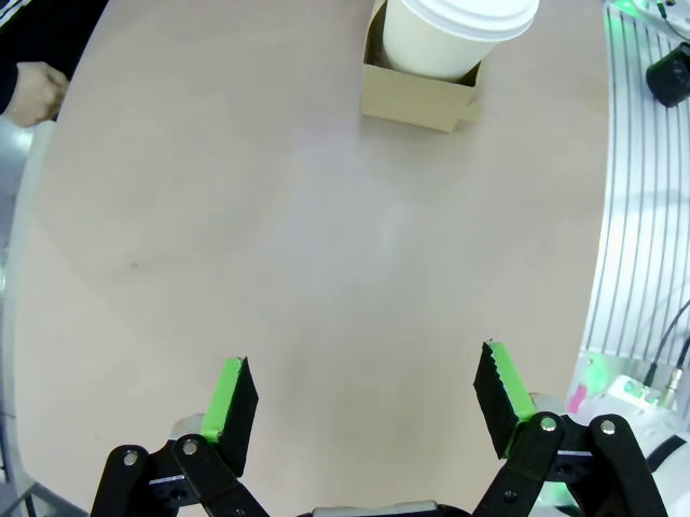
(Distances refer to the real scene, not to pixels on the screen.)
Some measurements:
As the crow flies, pixel (x=240, y=381) to pixel (x=58, y=446) is 0.421 m.
Along the camera's viewing axis, pixel (x=240, y=381) is 0.131 m out.
The image puts pixel (x=416, y=361) at a depth of 0.333 m.
Pixel (x=128, y=158) appears at a camera distance of 0.348 m.
From the look of it, pixel (x=58, y=446) is 0.348 m from the camera.
